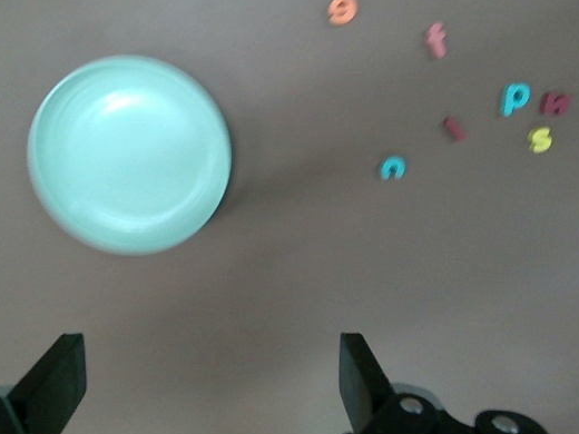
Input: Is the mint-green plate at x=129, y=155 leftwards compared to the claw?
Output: Yes.
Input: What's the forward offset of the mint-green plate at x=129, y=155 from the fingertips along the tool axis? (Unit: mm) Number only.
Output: 288
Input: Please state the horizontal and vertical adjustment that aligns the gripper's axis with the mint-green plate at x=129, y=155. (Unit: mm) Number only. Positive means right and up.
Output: -105, 62
